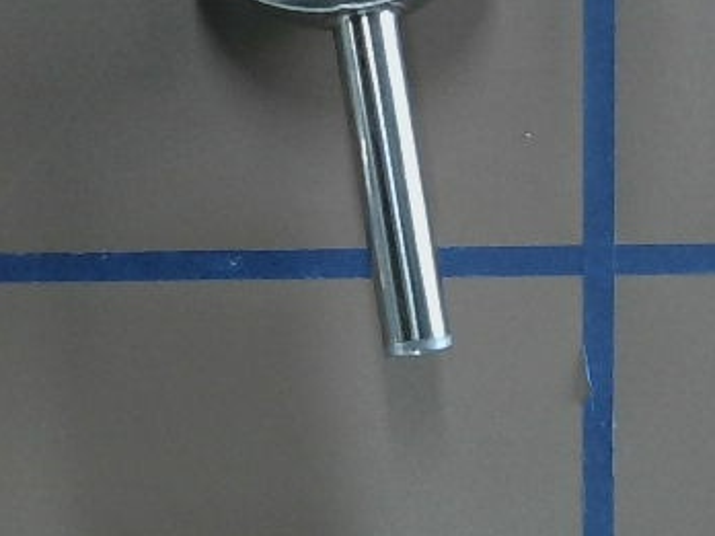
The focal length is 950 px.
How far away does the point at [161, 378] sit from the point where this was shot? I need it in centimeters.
31.7 cm
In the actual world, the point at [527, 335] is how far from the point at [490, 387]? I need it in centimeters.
2.1 cm
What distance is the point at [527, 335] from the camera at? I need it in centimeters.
31.0 cm
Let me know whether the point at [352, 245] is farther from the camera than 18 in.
no
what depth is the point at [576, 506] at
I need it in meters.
0.315 m
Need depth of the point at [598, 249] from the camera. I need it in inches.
12.0 in
